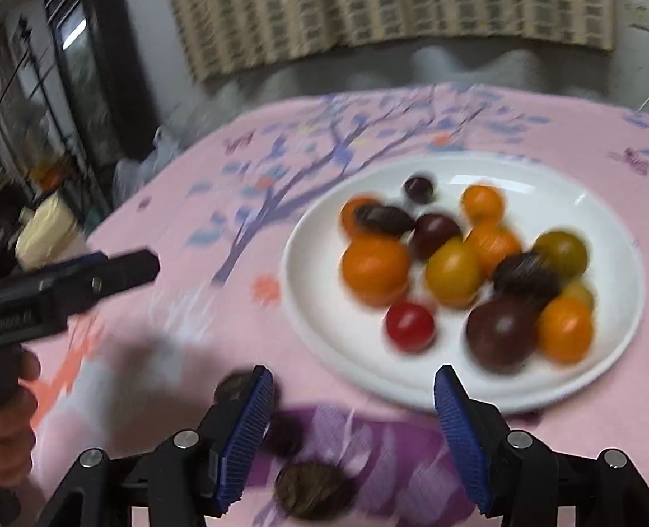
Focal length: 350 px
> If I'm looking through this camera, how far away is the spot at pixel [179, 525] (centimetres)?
It's 4.7 centimetres away.
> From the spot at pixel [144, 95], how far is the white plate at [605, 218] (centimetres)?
Roughly 175.2 centimetres in a straight line.
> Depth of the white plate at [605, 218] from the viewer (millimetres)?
197 millimetres.
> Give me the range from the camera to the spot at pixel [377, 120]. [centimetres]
It's roughly 49.0 centimetres from the lens.
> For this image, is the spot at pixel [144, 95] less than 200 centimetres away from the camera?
yes
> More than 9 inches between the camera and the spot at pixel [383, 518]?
no
